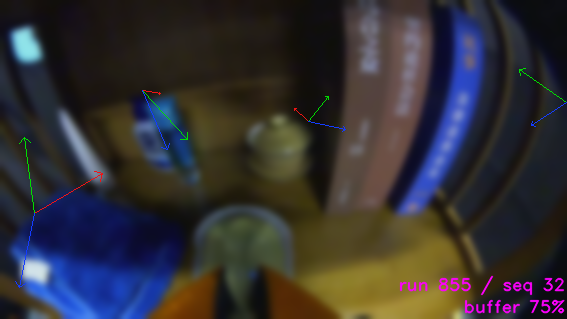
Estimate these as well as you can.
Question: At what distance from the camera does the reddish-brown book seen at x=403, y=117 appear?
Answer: 17.1 cm

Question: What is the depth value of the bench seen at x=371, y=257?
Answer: 20.9 cm

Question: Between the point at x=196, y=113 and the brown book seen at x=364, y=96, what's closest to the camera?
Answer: the brown book seen at x=364, y=96

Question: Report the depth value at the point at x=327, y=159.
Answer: 24.6 cm

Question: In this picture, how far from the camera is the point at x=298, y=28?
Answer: 25.8 cm

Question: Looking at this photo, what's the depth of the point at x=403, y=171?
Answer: 22.6 cm

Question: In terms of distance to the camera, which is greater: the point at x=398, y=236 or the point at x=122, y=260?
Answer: the point at x=398, y=236

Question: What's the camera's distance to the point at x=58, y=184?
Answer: 21.3 cm

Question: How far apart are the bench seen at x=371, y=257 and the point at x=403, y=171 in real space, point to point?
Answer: 10.9 cm

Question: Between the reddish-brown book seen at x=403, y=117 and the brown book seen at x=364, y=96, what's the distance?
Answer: 4.4 cm

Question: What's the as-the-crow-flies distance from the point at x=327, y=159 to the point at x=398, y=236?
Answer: 13.3 cm

